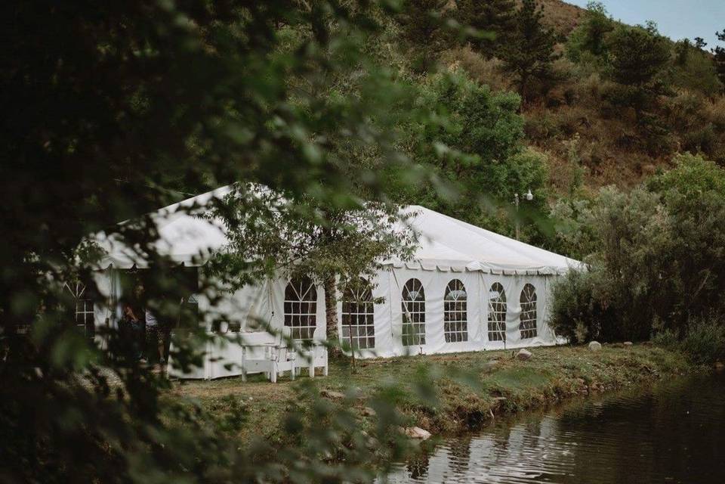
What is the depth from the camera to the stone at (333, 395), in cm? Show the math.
Edges: (320, 392), (344, 397)
Real span across the line of sight ~ 30.3 cm
Span in pixels = sqrt((344 - 320)**2 + (397 - 392)**2) = 25 px
Focal length ~ 860 px
Distance from the camera = focal length * real span / span in pixels = 860 * 30.3 / 25 = 1042.3 cm
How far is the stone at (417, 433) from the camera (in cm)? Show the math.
Edges: (405, 430), (431, 435)
Real span across the line of sight ~ 33.1 cm
Span in pixels = sqrt((431 - 405)**2 + (435 - 430)**2) = 26 px
Distance from the camera = focal length * real span / span in pixels = 860 * 33.1 / 26 = 1094.8 cm
